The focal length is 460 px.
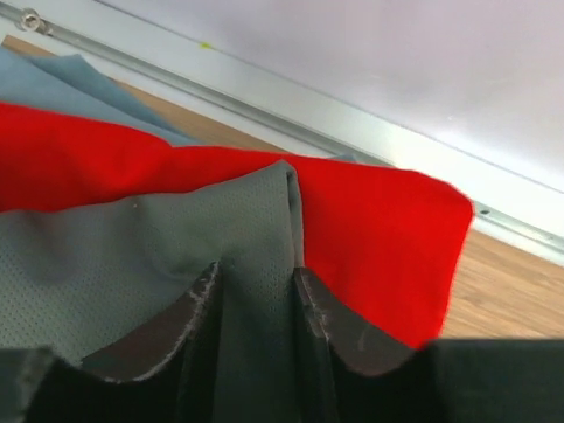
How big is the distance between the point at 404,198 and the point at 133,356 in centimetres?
10.3

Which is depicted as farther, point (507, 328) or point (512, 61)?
point (507, 328)

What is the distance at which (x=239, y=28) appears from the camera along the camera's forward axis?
0.724ft

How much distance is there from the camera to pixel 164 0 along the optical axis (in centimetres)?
22.7

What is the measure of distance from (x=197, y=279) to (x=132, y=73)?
0.555ft

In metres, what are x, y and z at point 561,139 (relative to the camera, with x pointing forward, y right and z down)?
(0.193, 0.117, -0.030)

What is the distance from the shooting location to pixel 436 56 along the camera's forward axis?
0.580 feet

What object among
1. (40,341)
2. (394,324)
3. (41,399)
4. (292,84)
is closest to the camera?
(41,399)

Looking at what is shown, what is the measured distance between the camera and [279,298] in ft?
0.43

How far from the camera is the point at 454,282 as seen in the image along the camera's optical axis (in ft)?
0.72

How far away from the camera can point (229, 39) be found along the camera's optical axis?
0.23 metres

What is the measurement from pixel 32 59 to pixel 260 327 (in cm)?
18.2

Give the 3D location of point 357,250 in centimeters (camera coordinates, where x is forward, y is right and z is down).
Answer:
(15.3, 2.5, 1.3)

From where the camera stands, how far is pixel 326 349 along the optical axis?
81mm

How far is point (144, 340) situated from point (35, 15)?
0.815ft

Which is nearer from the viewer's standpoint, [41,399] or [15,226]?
[41,399]

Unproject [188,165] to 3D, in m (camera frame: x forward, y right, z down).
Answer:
(0.160, -0.033, -0.016)

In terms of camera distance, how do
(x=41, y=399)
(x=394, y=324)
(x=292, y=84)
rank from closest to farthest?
(x=41, y=399), (x=394, y=324), (x=292, y=84)

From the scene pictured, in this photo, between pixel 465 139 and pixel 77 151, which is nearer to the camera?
pixel 77 151

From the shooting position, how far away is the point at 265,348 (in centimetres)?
12.8

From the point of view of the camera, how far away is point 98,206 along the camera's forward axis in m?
0.15

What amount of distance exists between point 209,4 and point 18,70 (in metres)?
0.09
